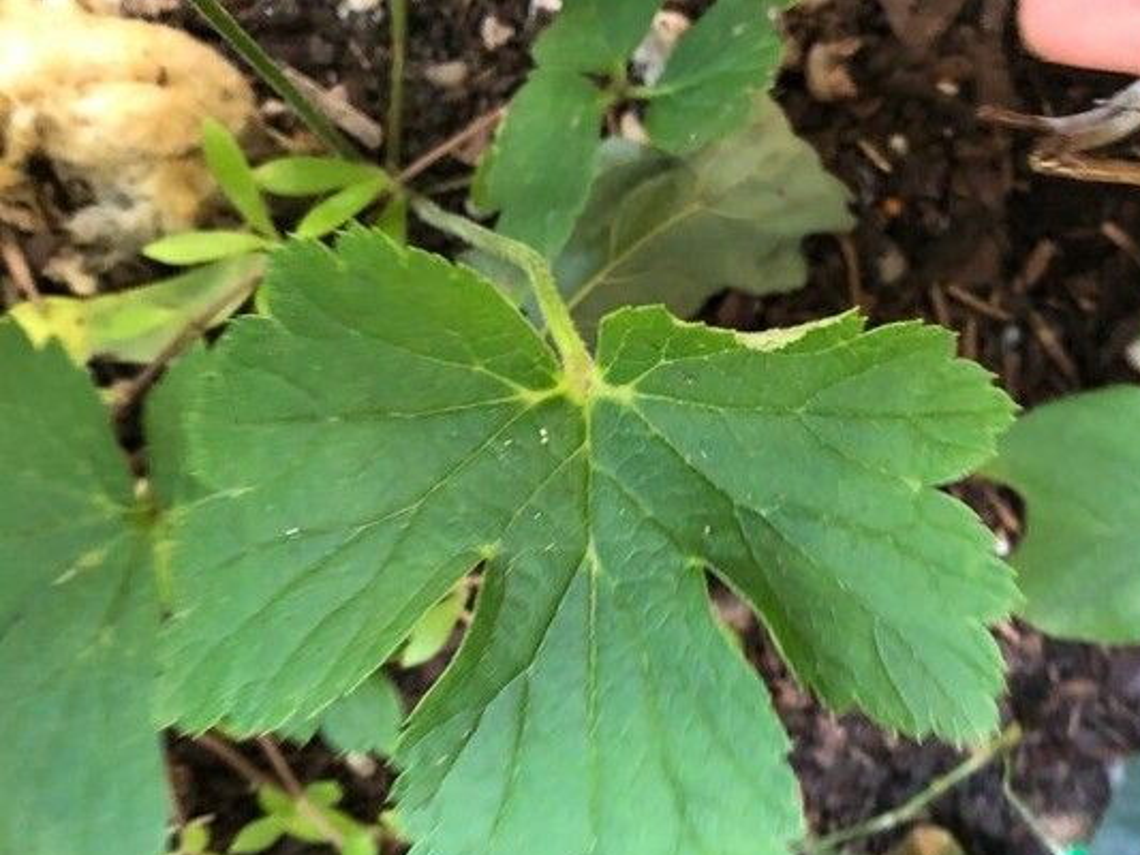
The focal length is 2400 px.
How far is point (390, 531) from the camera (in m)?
0.244
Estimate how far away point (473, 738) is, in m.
0.246
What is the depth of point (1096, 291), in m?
0.305
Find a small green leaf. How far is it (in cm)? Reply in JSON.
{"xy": [1130, 514], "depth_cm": 28.9}
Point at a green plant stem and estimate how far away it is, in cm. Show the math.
Location: (920, 796)
Endpoints: (807, 849), (1019, 736)
Size in the image = √((1019 - 807)² + (849 - 736)²) = 240 px
Physical size ≈ 3.1 cm
Depth = focal length · physical size / size in the image = 2400 · 3.1 / 240 = 31.0 cm
